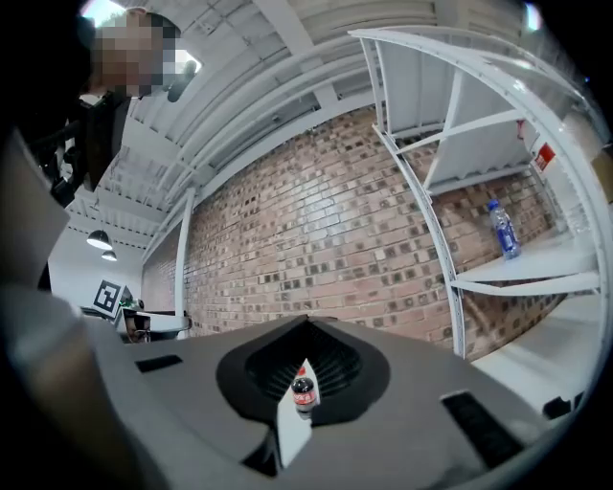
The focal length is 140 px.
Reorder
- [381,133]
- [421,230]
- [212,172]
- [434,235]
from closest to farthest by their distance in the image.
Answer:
[434,235] < [421,230] < [381,133] < [212,172]

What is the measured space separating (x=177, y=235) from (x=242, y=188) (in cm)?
173.7

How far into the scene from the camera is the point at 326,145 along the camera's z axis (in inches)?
37.06

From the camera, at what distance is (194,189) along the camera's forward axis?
161.1 centimetres

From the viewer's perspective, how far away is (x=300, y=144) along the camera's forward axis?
3.480 feet

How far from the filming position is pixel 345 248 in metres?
0.720

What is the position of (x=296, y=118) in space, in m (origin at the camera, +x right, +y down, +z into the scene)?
(-0.153, -1.472, 1.426)

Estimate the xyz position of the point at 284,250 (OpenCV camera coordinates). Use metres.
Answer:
(-0.148, 0.058, 0.875)

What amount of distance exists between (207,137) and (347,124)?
145.5 cm

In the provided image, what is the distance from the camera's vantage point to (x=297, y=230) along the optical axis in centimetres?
87.1

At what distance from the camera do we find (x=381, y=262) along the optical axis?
62.8 cm

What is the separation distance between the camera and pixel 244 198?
46.95 inches

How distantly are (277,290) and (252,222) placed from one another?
558 mm

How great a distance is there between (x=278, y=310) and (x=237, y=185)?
4.028 feet

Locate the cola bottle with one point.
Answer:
(303,390)

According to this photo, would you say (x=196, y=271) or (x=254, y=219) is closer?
(x=254, y=219)

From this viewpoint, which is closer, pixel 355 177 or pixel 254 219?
pixel 355 177

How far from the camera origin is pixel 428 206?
0.526 metres
